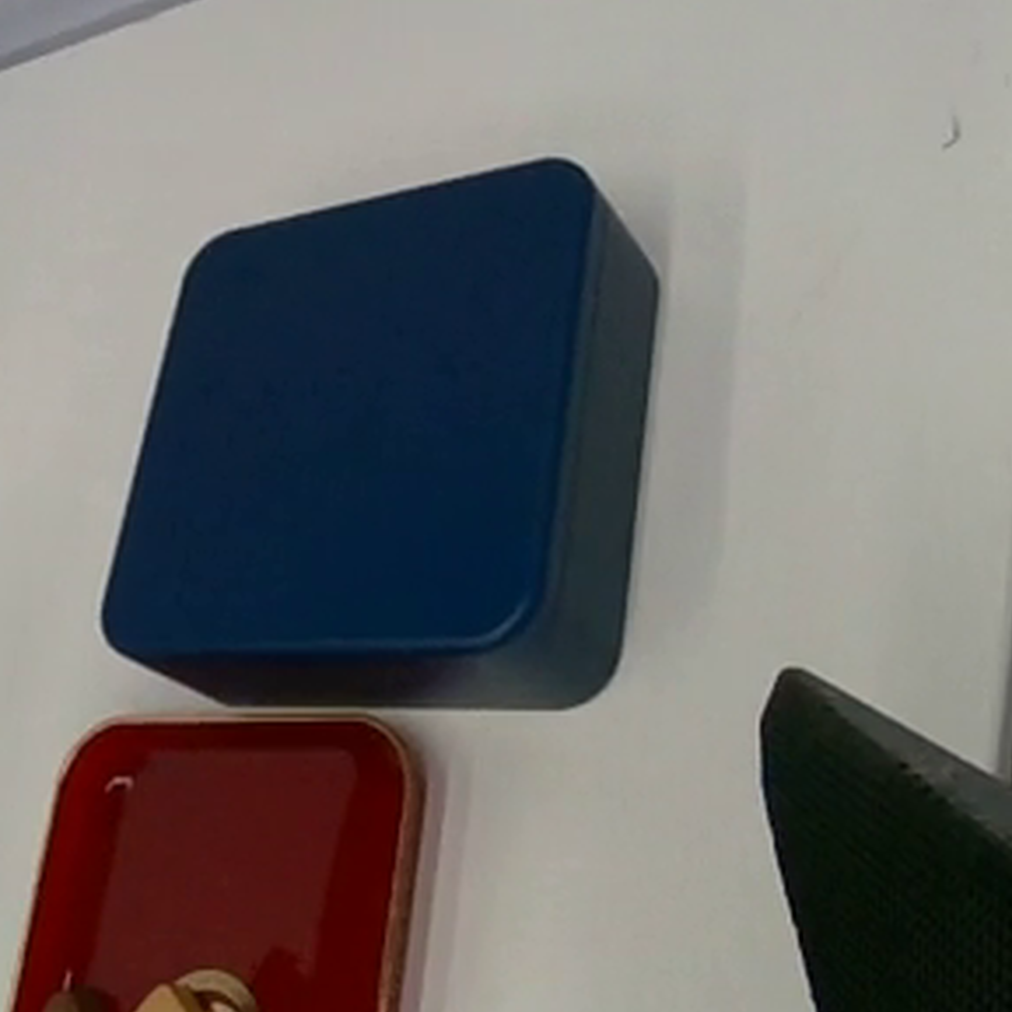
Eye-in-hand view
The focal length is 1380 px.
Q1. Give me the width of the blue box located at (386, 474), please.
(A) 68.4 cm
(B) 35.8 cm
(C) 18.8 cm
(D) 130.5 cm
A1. C

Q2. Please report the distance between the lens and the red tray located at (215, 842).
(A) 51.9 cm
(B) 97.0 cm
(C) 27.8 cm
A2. A

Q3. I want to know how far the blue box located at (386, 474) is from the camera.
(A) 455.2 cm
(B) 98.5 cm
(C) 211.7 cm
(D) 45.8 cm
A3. D

